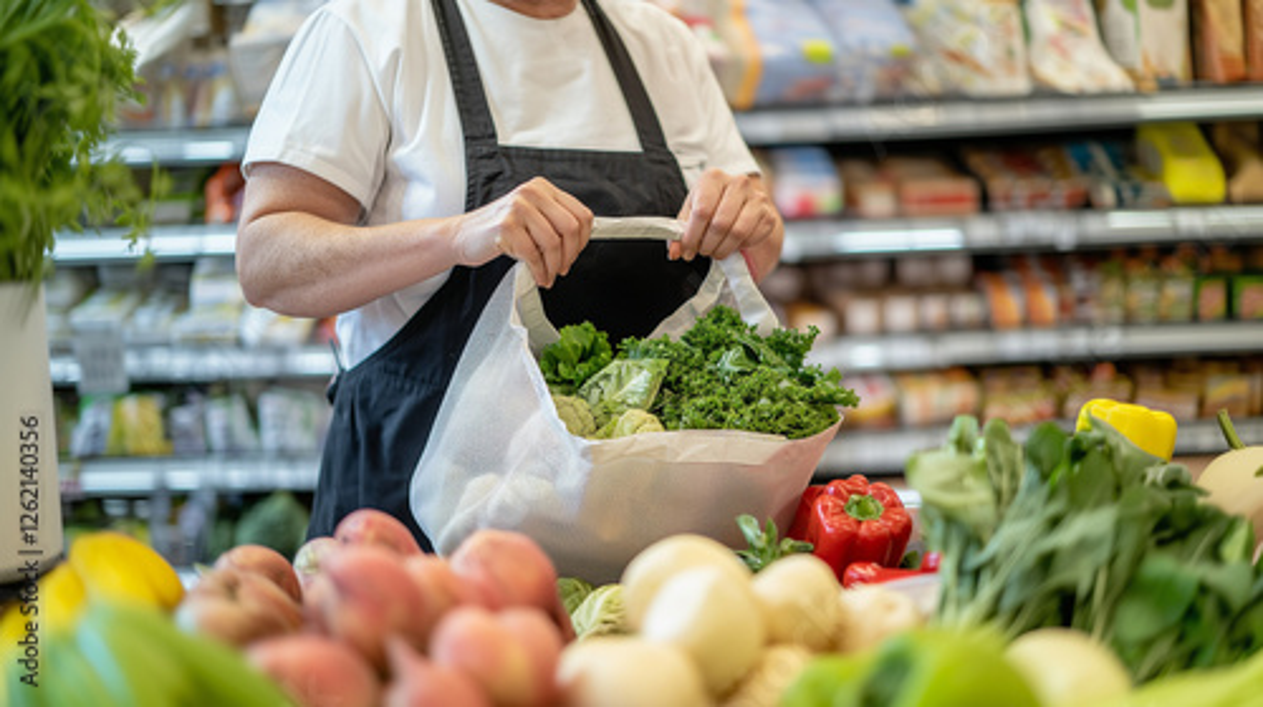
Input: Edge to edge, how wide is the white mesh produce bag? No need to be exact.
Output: 0.3 m
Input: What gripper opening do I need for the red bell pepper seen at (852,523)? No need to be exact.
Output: 0.1 m
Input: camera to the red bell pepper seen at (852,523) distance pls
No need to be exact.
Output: 1.5 m
